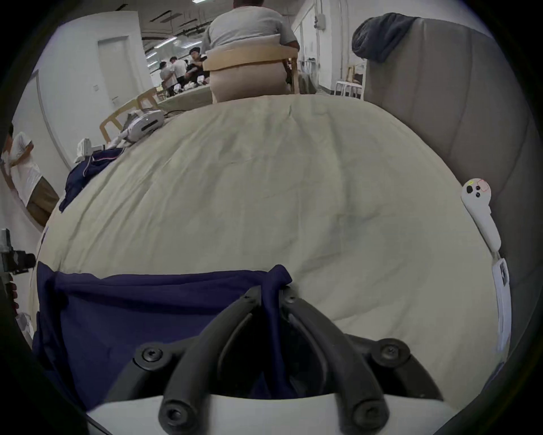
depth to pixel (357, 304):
0.09m
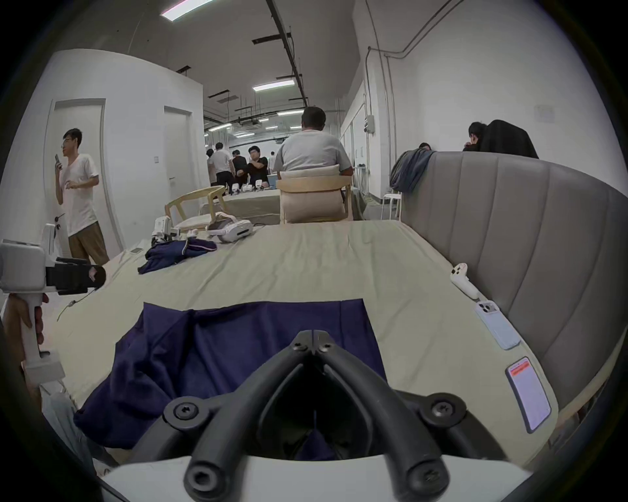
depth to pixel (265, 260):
0.65m
